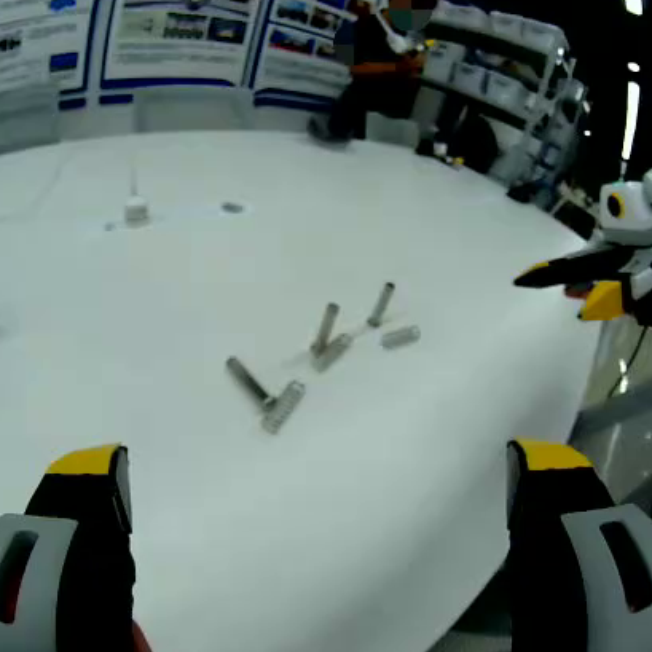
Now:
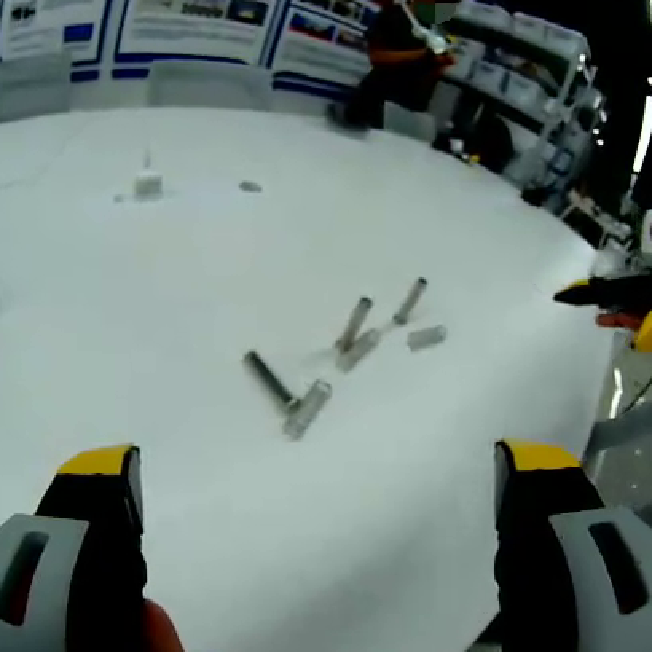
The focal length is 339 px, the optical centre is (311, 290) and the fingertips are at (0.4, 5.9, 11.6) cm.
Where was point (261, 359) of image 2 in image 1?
[239, 362]
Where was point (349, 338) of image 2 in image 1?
[323, 342]
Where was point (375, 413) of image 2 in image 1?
[348, 409]
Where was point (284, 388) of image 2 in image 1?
[261, 387]
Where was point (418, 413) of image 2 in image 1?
[391, 408]
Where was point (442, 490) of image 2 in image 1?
[418, 486]
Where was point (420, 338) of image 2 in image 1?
[394, 339]
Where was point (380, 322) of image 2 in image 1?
[353, 326]
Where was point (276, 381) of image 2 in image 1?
[253, 381]
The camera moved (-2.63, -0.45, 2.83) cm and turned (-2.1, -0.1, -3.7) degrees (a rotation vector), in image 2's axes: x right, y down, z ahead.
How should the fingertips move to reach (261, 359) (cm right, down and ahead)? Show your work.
Same point in image 1: (239, 362)
Lens distortion: small
With the camera's turn undone = (239, 362) rotated by (2.1, 0.1, 3.7) degrees = (236, 344)
Disparity in x = 236 - 261 = -25 px
Pixels from centre = 236 - 311 = -75 px
Depth = (focal length * move right - pixels from centre * move ahead) / disparity = (339 * (-2.63) - (-75) * 2.83) / (-25) = (-891.57 - (-212.25)) / (-25) = -679.32 / (-25) = 27.2 cm
Right of the camera: about -4.2 cm
Down from the camera: about 5.6 cm
Offset = (right, down, depth) - fingertips = (-4.2, 5.6, 27.2) - (0.4, 5.9, 11.6) = (-4.6, -0.3, 15.6) cm
Between the fingers? no
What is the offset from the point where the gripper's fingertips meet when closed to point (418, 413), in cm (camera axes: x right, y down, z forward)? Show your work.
Same point in image 1: (391, 408)
Lens distortion: too large to triangulate
Depth by eye: about 27.3 cm
Right of the camera: about 9.3 cm
Down from the camera: about 10.8 cm
Offset = (right, down, depth) - fingertips = (9.3, 10.8, 27.3) - (0.4, 5.9, 11.6) = (8.9, 4.9, 15.7) cm
Between the fingers? no
